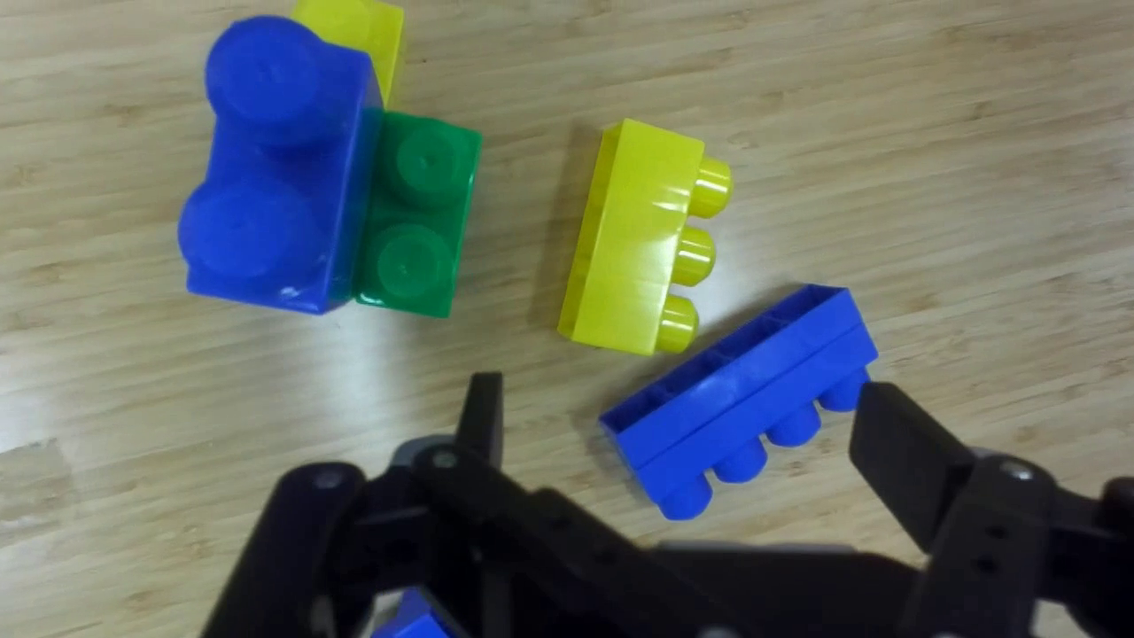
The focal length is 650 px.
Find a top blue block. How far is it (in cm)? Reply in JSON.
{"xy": [275, 169], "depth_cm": 15.4}
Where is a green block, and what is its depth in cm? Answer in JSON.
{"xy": [422, 213], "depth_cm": 20.5}
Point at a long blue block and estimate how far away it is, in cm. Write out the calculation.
Pixel: (747, 407)
Edges: (633, 475), (865, 327)
Span in the image = √((865 - 633)² + (475 - 327)²) = 275 px
True span ≈ 12.2 cm
Distance = focal length × true span / span in the image = 650 × 12.2 / 275 = 28.8 cm
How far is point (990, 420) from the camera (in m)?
0.354
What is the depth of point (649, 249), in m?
0.266
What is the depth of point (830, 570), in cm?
9.2
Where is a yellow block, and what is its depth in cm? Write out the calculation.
Pixel: (633, 235)
Edges: (622, 352), (674, 133)
Span in the image = √((674 - 622)² + (352 - 133)²) = 225 px
True span ≈ 9.1 cm
Distance = focal length × true span / span in the image = 650 × 9.1 / 225 = 26.3 cm
